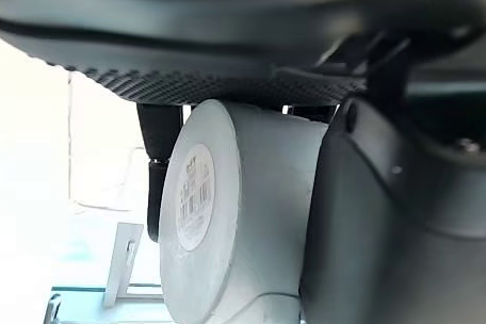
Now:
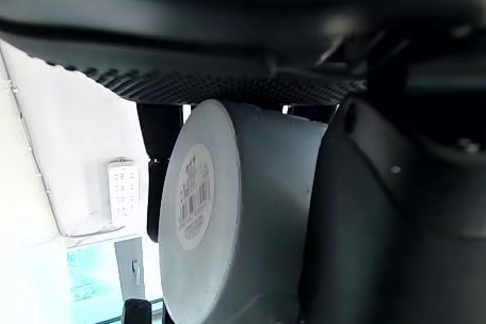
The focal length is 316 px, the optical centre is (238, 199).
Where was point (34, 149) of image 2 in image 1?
[69, 116]
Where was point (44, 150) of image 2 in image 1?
[78, 120]
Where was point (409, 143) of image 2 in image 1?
on the gripper
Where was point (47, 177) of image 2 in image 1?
[73, 145]
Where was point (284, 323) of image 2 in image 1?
on the gripper
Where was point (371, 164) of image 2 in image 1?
on the gripper
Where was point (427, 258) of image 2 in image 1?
on the gripper
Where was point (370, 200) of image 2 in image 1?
on the gripper
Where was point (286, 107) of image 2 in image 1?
on the gripper
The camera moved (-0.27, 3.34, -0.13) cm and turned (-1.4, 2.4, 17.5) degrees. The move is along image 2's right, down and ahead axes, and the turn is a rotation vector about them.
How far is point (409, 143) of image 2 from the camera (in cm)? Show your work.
Match in image 1: it moves with the camera, so can't triangulate
Depth ≈ 4.1 cm
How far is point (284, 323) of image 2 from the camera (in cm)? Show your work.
Match in image 1: it moves with the camera, so can't triangulate
Depth ≈ 7.1 cm
